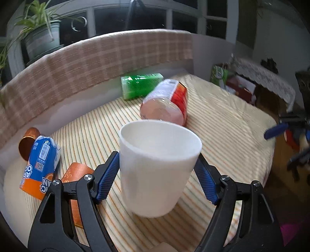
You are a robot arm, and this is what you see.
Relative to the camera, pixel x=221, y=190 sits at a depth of 6.2 cm.
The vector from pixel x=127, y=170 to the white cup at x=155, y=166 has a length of 2.7 cm.
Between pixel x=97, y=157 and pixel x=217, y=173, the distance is 19.3 cm.
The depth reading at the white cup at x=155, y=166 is 7.3 cm.
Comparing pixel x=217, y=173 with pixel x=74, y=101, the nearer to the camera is pixel x=217, y=173.
